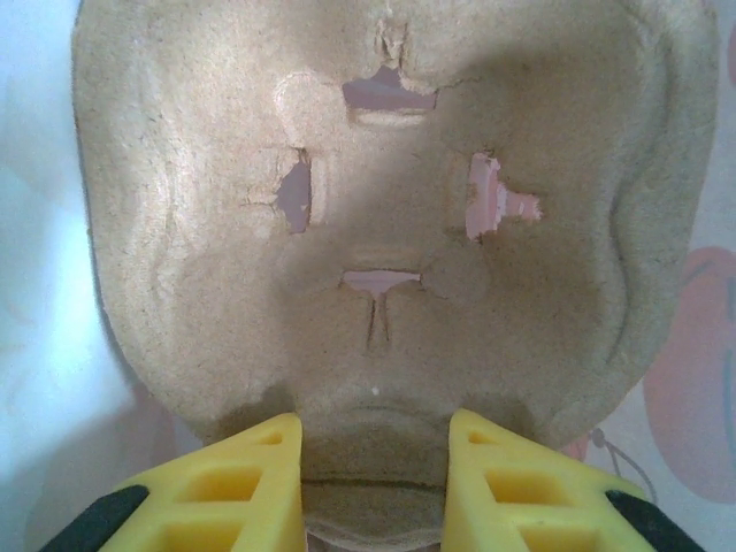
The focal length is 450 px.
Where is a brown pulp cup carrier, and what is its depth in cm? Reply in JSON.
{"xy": [380, 207], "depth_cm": 11.5}
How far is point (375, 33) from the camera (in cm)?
8.3
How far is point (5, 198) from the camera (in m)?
0.070
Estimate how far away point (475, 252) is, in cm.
11.5
